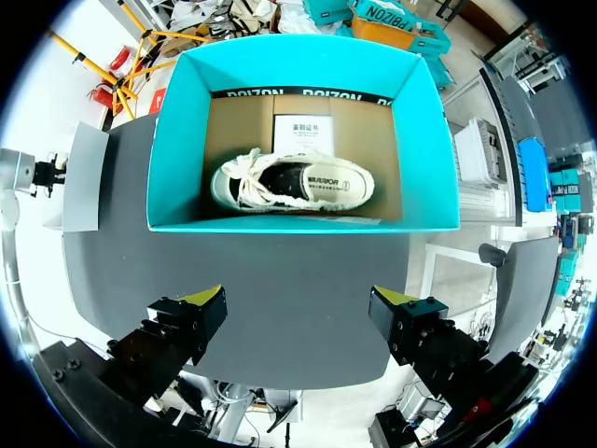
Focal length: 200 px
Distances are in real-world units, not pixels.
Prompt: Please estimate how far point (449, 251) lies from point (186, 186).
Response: about 122 cm

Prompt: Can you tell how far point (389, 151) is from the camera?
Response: about 34 cm

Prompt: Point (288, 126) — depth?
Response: about 34 cm

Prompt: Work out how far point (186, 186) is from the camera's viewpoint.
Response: about 28 cm

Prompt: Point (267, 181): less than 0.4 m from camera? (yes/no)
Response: yes

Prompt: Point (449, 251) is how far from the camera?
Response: about 88 cm

